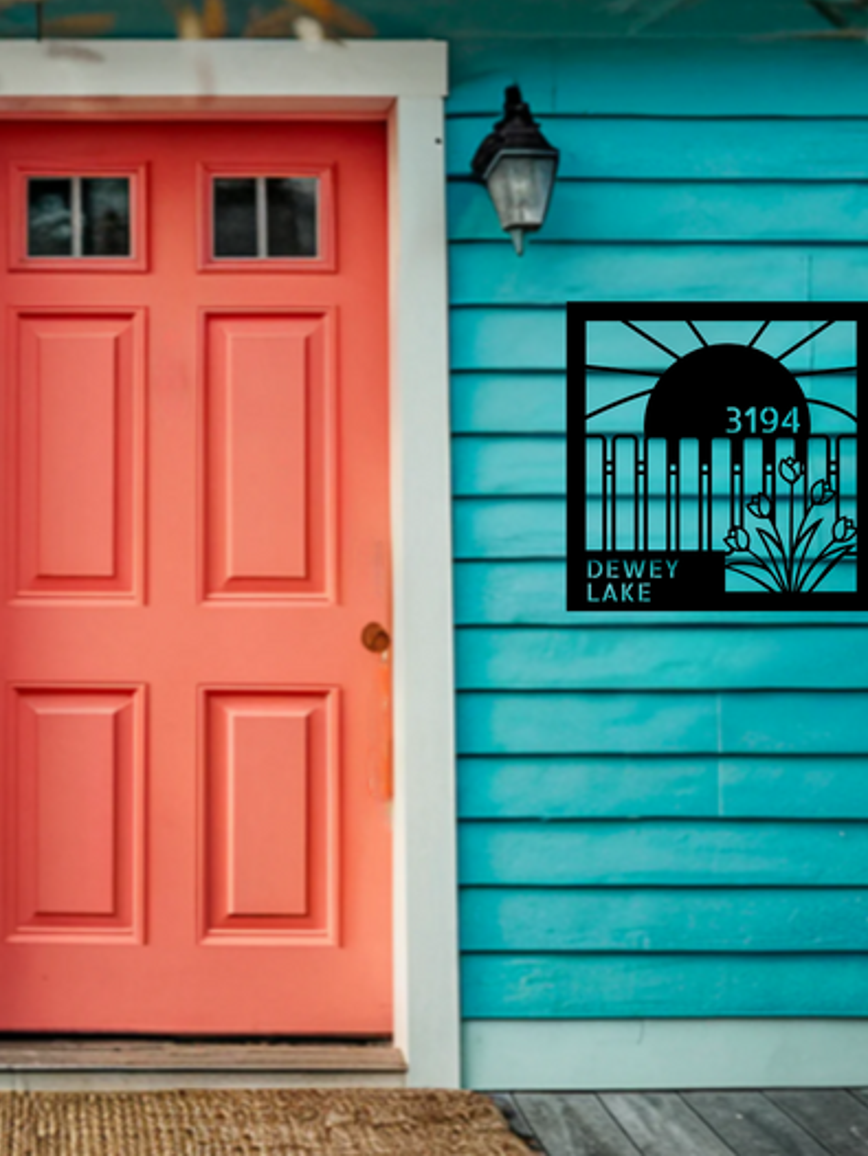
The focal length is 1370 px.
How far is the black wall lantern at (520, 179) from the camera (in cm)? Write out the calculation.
Edges: (513, 85), (520, 254)
Real size ≈ 33.6 cm
Apparent size = √((520 − 513)² + (254 − 85)²) = 169 px
Depth = focal length × real size / apparent size = 1370 × 33.6 / 169 = 272.4 cm
